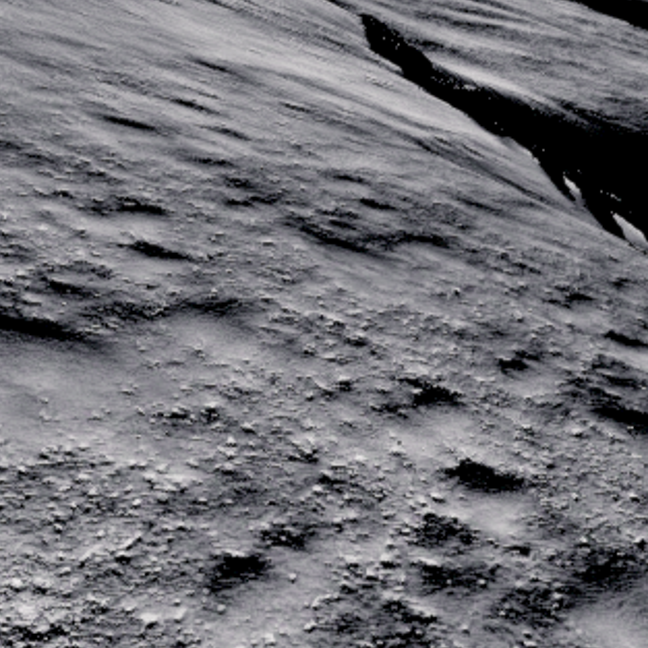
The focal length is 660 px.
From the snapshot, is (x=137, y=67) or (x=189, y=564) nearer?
(x=189, y=564)

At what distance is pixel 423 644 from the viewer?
147 inches

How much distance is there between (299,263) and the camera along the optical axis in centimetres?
778

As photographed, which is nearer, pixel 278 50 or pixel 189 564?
pixel 189 564

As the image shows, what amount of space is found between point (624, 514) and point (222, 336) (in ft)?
12.5

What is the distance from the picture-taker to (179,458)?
460 cm

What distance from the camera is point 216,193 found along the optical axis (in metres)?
8.94

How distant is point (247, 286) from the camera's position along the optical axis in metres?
6.99

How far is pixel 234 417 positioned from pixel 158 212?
3.69 m

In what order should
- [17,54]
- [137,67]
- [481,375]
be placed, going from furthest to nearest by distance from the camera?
1. [137,67]
2. [17,54]
3. [481,375]

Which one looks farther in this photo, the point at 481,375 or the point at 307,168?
the point at 307,168

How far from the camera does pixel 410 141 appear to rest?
1436cm

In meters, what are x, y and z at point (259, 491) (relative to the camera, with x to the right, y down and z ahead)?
(-0.44, 1.17, 4.50)

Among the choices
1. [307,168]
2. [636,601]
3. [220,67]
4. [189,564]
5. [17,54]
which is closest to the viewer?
[189,564]

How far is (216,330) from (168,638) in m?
3.16

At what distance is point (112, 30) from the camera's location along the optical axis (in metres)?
15.1

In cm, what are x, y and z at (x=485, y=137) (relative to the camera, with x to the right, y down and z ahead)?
(423, -473, 1770)

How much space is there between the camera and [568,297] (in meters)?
9.10

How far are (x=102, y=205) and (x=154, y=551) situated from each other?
4903 millimetres

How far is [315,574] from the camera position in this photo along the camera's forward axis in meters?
4.00

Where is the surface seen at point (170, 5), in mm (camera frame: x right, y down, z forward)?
(-4151, -8621, 19618)

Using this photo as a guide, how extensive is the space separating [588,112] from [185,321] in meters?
81.2

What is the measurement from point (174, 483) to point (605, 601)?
3.10 meters
